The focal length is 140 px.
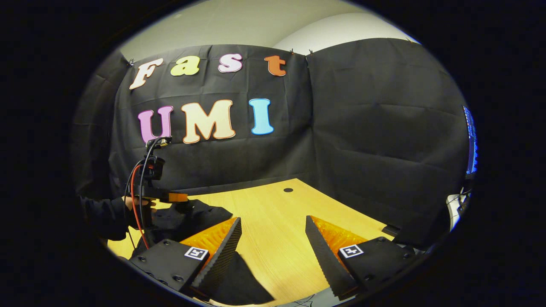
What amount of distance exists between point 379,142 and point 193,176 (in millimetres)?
1229

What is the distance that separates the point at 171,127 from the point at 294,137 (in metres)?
0.930

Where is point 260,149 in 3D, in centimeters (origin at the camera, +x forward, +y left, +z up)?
(102.2, 6.7, 14.4)

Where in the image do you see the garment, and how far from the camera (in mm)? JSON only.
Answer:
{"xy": [192, 217], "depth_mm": 480}

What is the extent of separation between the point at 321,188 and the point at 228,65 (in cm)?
144.2

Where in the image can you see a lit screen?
(471,140)

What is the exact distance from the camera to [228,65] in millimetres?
777

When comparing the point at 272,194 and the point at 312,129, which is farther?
the point at 312,129

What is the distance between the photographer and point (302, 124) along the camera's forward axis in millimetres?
1097

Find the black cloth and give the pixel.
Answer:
(243,277)

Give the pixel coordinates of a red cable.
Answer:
(133, 200)

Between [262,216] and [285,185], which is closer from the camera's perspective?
[262,216]

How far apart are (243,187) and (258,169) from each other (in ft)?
0.655

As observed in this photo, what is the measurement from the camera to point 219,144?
90.3 centimetres

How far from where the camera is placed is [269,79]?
91.5cm

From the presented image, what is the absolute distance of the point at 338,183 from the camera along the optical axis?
102.7 centimetres

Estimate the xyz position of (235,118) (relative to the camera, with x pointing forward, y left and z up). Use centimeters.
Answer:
(90.1, 24.0, 38.0)

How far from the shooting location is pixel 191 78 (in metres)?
0.705

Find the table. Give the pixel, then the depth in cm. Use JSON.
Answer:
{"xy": [273, 212], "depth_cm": 55.4}

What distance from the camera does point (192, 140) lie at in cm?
83.0

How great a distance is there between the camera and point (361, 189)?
0.822 m

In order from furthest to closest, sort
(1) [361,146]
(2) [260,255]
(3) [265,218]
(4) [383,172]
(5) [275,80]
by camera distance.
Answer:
(5) [275,80], (1) [361,146], (4) [383,172], (3) [265,218], (2) [260,255]
